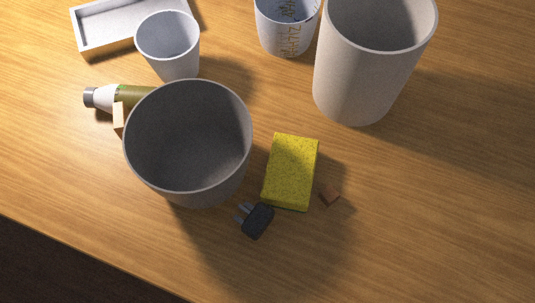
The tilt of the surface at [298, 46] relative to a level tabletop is 83°.
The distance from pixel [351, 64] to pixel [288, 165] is 14.6 centimeters.
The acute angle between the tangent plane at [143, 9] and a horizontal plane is 0°.
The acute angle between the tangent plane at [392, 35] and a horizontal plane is 89°.
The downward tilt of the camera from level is 65°.
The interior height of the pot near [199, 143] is 9.0 centimeters.
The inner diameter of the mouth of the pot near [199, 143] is 14.4 centimeters.
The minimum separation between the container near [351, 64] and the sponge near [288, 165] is 5.2 centimeters.
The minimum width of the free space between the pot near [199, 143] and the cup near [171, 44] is 4.9 centimeters.
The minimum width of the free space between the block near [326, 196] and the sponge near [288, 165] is 1.2 centimeters.
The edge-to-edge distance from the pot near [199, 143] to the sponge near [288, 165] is 2.4 centimeters.
